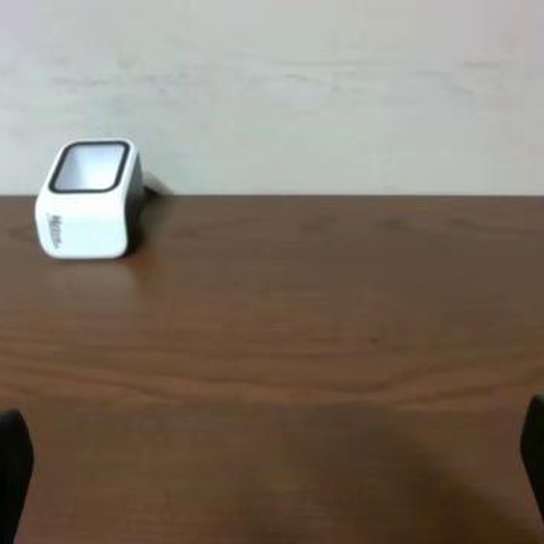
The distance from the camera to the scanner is 45.3 centimeters.
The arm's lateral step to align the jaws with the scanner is 16.4 centimeters left.
